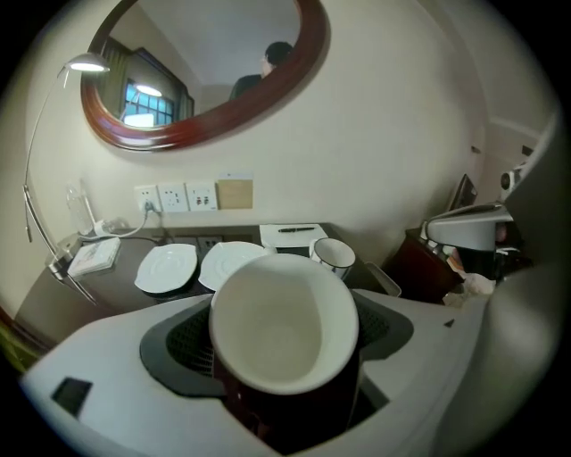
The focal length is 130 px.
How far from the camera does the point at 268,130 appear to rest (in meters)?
0.317

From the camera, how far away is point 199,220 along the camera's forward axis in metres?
0.399

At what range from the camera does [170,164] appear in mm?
293

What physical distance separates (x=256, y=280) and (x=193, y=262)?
0.793ft

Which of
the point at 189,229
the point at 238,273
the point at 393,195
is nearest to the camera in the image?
the point at 238,273

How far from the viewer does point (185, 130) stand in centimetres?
24.6

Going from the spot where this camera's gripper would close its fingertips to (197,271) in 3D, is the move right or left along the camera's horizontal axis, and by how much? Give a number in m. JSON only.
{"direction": "left", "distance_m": 0.190}

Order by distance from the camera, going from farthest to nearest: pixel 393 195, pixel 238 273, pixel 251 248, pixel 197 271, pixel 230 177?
pixel 393 195 > pixel 230 177 > pixel 251 248 > pixel 197 271 > pixel 238 273

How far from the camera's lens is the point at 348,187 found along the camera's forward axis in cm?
46.3

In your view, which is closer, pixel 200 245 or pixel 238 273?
pixel 238 273

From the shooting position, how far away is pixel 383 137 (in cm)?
37.8

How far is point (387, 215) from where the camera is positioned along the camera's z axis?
0.601 metres

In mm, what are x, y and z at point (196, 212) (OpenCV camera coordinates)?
(-274, -42, 383)

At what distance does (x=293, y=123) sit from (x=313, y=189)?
0.213 meters

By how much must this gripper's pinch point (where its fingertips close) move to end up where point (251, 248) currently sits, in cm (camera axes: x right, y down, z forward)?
(-8.8, 0.3, 21.7)

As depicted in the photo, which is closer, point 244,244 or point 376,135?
point 244,244

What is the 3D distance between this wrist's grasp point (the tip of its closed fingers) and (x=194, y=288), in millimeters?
219

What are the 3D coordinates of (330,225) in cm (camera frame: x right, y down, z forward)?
(19.5, -0.3, 53.4)

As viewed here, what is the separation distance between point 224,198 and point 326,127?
376 mm

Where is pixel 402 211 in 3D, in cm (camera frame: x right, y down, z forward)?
(69.2, -8.2, 62.4)

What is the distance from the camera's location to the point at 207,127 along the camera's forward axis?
258 mm

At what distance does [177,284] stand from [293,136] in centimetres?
45.4

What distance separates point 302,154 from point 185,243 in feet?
1.491

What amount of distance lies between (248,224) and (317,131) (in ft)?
1.198

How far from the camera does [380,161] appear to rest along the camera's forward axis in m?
0.430

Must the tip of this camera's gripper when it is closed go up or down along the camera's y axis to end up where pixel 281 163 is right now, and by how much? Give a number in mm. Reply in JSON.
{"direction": "up", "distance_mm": 236}

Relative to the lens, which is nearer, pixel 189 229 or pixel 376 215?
pixel 189 229
